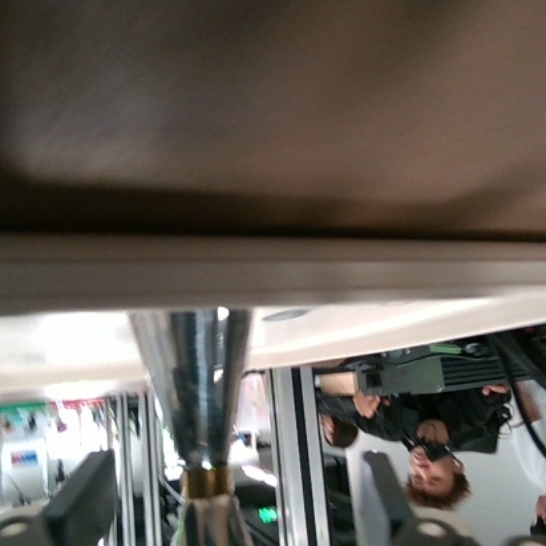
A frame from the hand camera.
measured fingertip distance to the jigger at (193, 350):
7 cm.
